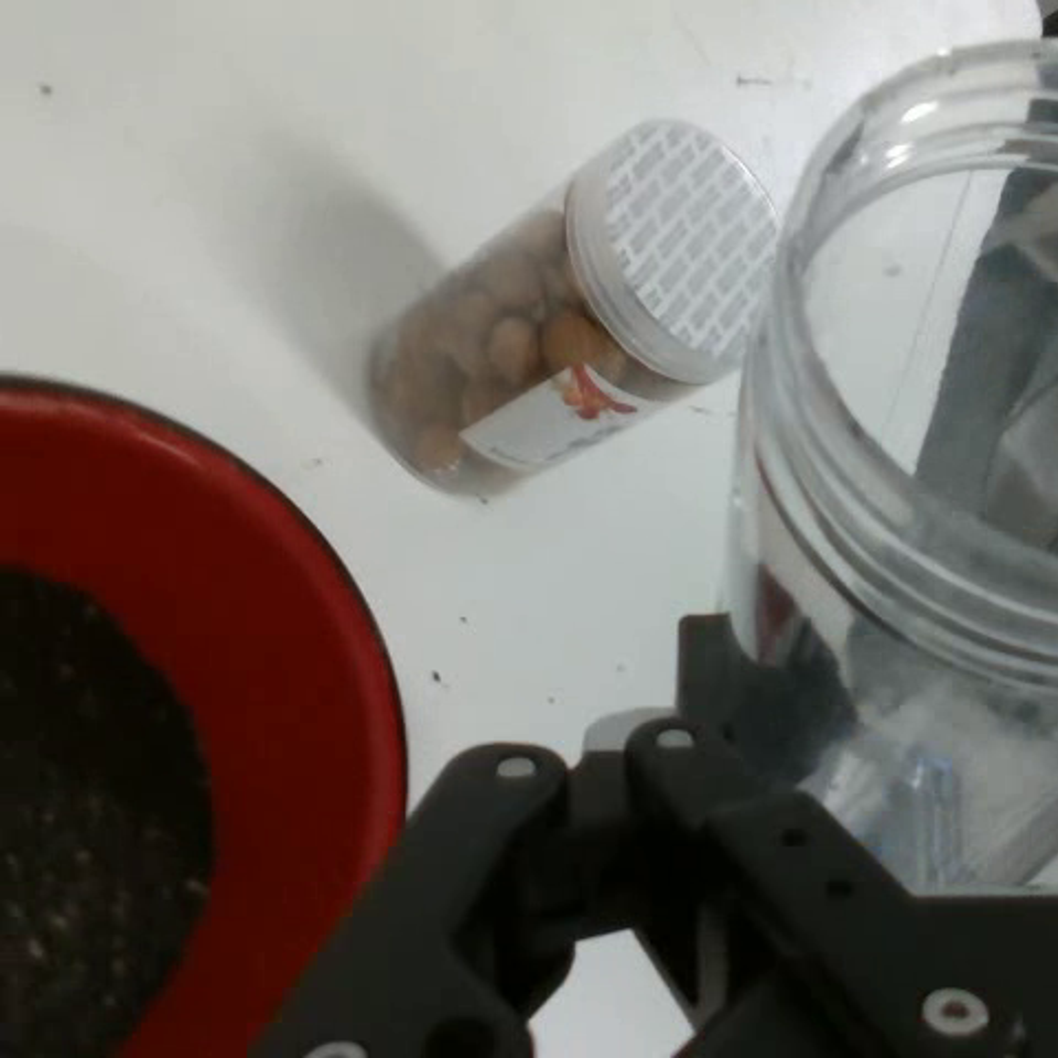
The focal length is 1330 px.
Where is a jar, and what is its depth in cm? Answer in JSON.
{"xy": [613, 298], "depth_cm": 31.7}
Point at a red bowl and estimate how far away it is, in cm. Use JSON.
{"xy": [128, 508], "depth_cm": 30.0}
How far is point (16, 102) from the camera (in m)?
0.35
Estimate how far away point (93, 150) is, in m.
0.36
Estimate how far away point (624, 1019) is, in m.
0.39
